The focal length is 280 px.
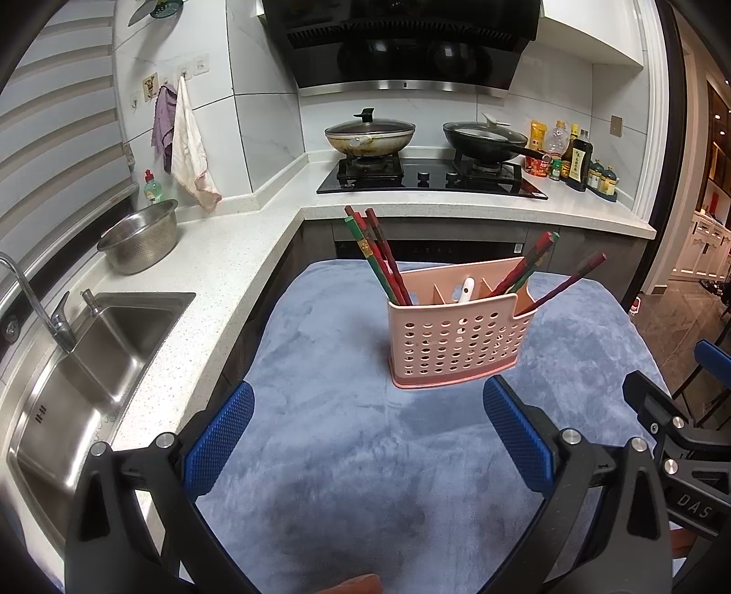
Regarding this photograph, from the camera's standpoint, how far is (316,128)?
110.9 centimetres

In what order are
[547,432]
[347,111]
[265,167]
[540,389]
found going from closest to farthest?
1. [547,432]
2. [540,389]
3. [265,167]
4. [347,111]

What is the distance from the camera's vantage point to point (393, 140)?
0.814 metres

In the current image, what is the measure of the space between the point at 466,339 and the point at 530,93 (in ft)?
4.313

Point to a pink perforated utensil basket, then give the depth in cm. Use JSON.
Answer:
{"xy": [457, 341], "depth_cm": 30.4}

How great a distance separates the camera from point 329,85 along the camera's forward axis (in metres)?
0.917

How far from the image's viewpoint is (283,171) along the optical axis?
0.925 meters

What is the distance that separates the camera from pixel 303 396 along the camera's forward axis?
35.6 cm

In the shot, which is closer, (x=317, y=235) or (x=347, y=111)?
(x=317, y=235)

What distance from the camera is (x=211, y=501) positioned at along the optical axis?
234mm

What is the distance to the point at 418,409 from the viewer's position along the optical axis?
1.078ft

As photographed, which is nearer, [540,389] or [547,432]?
[547,432]

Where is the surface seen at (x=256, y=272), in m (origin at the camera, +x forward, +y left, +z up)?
(0.509, 0.209, 0.046)

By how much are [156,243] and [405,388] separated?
67.3 centimetres

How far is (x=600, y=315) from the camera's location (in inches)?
15.84

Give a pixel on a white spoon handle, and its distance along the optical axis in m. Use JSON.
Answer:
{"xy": [467, 290], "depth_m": 0.329}

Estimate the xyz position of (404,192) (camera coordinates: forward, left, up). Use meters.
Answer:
(0.788, -0.114, 0.307)

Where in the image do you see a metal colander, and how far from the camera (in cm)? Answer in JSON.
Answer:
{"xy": [140, 238], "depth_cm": 51.2}

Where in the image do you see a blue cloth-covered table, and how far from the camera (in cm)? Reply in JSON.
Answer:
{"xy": [347, 439], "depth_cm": 30.4}

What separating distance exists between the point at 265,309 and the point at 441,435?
1.338ft

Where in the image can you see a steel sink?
(87, 366)

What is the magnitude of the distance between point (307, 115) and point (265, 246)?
0.860 meters
